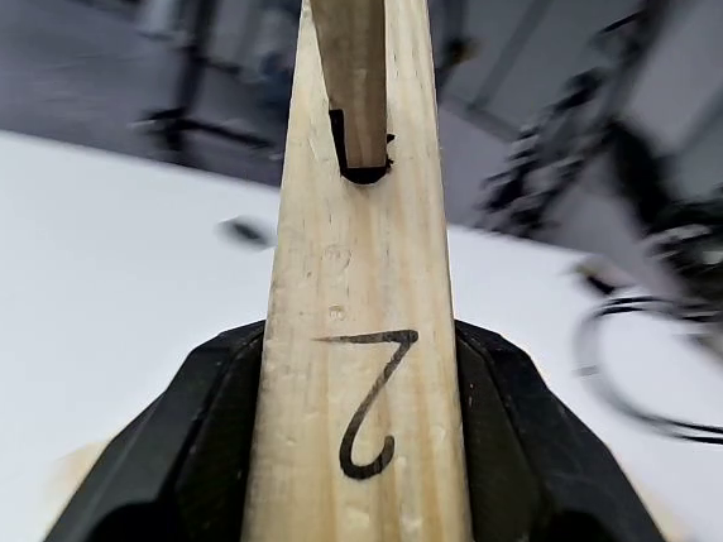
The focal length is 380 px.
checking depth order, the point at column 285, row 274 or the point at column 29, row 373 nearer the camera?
the point at column 285, row 274

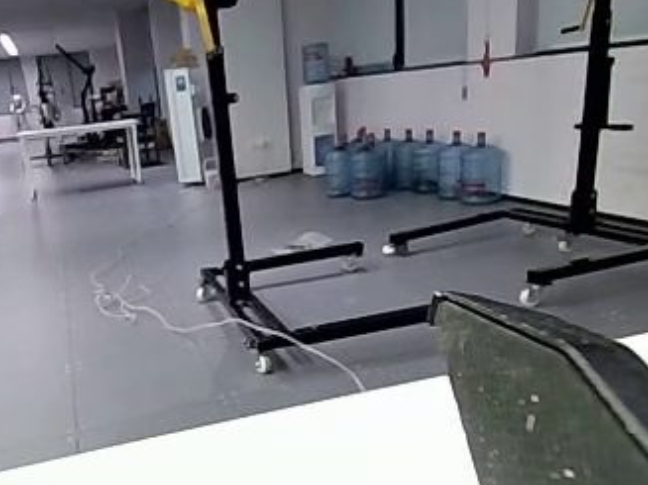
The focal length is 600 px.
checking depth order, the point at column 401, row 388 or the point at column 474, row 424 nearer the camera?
the point at column 474, row 424

